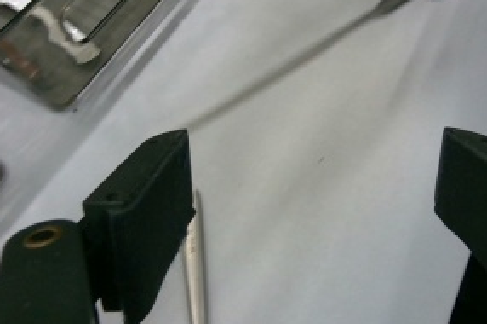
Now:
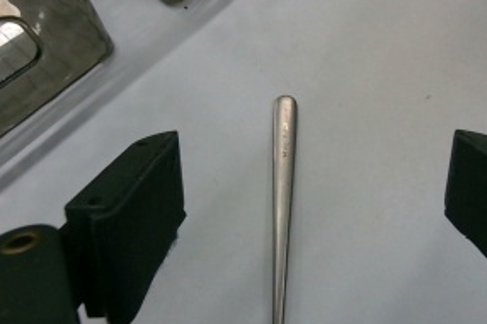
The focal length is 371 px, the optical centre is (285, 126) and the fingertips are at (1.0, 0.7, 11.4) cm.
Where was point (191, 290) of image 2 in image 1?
out of view
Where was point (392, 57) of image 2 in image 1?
[284, 124]
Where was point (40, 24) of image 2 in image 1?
out of view
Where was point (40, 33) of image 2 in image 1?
out of view
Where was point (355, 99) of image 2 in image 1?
[254, 176]
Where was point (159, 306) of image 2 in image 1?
out of view
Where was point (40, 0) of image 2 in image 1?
out of view
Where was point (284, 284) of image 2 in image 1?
out of view
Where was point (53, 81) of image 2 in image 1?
out of view
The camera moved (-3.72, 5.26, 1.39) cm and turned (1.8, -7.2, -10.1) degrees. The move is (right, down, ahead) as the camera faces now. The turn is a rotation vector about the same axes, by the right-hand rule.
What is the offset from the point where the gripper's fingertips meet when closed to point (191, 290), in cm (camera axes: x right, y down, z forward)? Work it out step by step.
In image 1: out of view, so can't triangulate
Depth by eye ≈ 17.2 cm
Right of the camera = (x - centre x) * depth / focal length = (191 - 285) * 17.2 / 371 = -4.4 cm
Down from the camera = (y - centre y) * depth / focal length = (290 - 126) * 17.2 / 371 = 7.6 cm
Offset = (right, down, depth) - fingertips = (-4.4, 7.6, 17.2) - (1.0, 0.7, 11.4) = (-5.4, 6.9, 5.8) cm
Between the fingers? no
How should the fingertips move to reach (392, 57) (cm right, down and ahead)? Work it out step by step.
In image 1: (284, 124)
Lens distortion: small
Without the rotation = (284, 124) rotated by (-1.8, 7.2, 10.1) degrees = (330, 140)
Shift in y = 140 - 57 = 83 px
Pixels from centre = 140 - 126 = 14 px
Depth = (focal length * move down - pixels from centre * move ahead) / shift = (371 * 5.26 - 14 * 1.39) / 83 = (1951.46 - 19.46) / 83 = 1932 / 83 = 23.3 cm
Right of the camera = (x - centre x) * depth / focal length = (392 - 285) * 23.3 / 371 = 6.7 cm
Down from the camera = (y - centre y) * depth / focal length = (57 - 126) * 23.3 / 371 = -4.3 cm
Offset = (right, down, depth) - fingertips = (6.7, -4.3, 23.3) - (1.0, 0.7, 11.4) = (5.7, -5.0, 11.9) cm
Between the fingers? no
